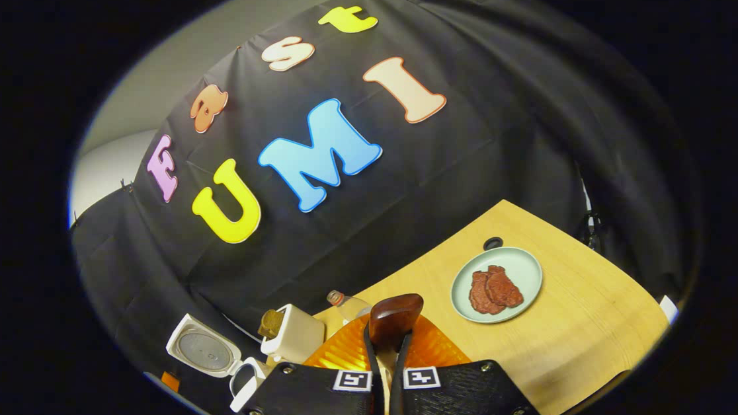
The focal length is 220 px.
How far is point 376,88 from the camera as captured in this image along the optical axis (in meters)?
0.611

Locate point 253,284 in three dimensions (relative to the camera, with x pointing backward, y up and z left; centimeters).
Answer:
(-79.3, -37.6, 52.6)

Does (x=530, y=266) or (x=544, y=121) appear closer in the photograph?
(x=530, y=266)

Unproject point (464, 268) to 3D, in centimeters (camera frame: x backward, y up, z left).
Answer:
(-42.8, -15.5, -21.6)

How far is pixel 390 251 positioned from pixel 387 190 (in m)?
0.241

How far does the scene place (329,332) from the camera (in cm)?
58.2

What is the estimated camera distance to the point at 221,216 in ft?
2.389

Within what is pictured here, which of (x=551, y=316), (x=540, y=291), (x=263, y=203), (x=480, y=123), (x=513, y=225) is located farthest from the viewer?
(x=263, y=203)

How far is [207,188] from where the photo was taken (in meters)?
0.704

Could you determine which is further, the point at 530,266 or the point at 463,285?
the point at 463,285

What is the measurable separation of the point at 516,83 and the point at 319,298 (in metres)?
1.215

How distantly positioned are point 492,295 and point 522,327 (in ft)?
0.315

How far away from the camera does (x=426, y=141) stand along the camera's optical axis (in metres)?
0.629

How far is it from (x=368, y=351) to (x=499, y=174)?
719mm

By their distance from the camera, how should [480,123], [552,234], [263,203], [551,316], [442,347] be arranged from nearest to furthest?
1. [442,347]
2. [551,316]
3. [552,234]
4. [480,123]
5. [263,203]

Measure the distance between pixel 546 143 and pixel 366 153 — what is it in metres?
0.640

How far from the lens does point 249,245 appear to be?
75.7cm

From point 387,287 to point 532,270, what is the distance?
42.9cm

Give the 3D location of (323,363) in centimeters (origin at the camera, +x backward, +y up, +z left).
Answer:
(-7.1, -8.0, 2.3)

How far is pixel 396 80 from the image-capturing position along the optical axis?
593 millimetres

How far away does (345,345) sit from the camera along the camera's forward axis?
3.47 inches

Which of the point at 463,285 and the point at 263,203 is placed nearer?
the point at 463,285

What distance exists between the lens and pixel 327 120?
25.56 inches
